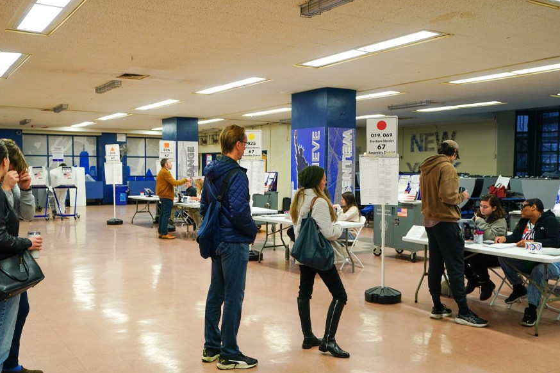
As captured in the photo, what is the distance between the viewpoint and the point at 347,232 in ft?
27.8

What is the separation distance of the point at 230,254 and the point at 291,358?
1045mm

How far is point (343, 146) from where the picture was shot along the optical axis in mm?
10423

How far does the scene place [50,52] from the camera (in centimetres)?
716

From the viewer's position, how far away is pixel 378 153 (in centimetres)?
594

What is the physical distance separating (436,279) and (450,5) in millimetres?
2608

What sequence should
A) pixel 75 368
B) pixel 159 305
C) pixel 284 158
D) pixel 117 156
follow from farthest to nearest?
pixel 284 158
pixel 117 156
pixel 159 305
pixel 75 368

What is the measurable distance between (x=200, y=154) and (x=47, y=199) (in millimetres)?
8574

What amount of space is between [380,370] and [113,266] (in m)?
5.19

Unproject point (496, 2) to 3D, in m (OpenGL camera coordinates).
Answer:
(1.94, 1.65, -4.97)

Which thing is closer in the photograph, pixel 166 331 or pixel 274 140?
pixel 166 331

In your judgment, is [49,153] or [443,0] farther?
[49,153]

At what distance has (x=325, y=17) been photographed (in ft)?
18.0

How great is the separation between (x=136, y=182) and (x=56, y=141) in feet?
12.1

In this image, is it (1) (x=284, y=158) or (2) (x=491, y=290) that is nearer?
(2) (x=491, y=290)

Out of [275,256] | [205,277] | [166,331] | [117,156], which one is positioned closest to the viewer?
[166,331]

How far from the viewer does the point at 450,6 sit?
16.7ft

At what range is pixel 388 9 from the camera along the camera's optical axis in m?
5.21

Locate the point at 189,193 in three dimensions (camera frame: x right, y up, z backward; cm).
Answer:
(-216, -18, -1298)

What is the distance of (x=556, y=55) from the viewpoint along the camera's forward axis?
23.7 feet

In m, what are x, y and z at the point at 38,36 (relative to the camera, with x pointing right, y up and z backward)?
(-2.78, 1.72, -6.29)

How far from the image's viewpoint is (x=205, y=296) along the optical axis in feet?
20.6

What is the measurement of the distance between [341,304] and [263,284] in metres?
2.86
